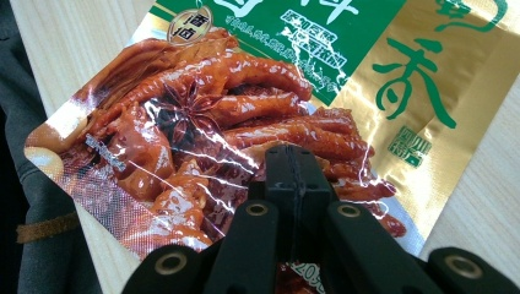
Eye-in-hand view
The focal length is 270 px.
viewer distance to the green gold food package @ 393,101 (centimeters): 11.3
